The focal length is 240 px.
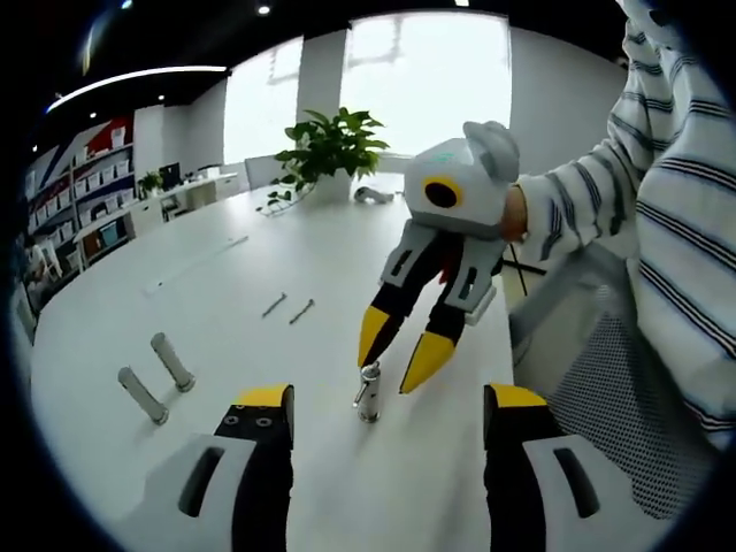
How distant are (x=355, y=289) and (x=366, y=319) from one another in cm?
18.1

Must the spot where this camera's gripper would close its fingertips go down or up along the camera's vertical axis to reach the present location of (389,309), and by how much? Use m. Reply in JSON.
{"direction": "up", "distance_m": 0.037}

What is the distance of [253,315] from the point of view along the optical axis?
0.29 metres

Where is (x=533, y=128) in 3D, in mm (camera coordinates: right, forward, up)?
(1352, 1596, 1401)

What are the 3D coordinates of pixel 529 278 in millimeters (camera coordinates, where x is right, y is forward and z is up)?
(1367, 2021, 22)

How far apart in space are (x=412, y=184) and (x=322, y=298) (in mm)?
222

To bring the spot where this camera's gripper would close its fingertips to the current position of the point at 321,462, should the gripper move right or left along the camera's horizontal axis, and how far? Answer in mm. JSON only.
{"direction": "left", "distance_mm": 53}

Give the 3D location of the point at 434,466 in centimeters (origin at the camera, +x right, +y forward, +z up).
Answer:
(3.8, 14.8, -14.5)

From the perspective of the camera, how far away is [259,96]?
241.9 centimetres

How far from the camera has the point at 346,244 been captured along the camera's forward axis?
1.662 ft

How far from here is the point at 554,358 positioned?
23.0 centimetres

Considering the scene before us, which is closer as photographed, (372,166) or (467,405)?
(467,405)

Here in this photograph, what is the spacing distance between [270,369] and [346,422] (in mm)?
98

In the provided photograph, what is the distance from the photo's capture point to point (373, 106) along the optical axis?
2.08 metres

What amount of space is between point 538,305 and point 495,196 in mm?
211

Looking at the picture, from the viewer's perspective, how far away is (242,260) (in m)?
0.42

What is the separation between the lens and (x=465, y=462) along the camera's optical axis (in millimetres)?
149

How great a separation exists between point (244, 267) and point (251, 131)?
144.38 inches

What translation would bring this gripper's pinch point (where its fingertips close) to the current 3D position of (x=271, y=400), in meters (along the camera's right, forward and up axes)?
(-0.051, -0.030, 0.008)

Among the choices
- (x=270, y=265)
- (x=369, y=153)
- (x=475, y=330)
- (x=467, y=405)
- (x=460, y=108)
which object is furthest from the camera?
(x=460, y=108)

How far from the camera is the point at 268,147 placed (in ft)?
9.12

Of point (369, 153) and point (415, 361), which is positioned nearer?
point (415, 361)

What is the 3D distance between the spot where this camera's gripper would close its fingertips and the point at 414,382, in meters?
0.04

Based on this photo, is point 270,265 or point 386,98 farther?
point 386,98

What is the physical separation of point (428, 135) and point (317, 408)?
8.211 ft

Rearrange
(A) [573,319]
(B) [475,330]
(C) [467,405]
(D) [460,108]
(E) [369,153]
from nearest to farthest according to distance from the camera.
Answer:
(C) [467,405], (A) [573,319], (B) [475,330], (E) [369,153], (D) [460,108]

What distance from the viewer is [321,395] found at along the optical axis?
202 millimetres
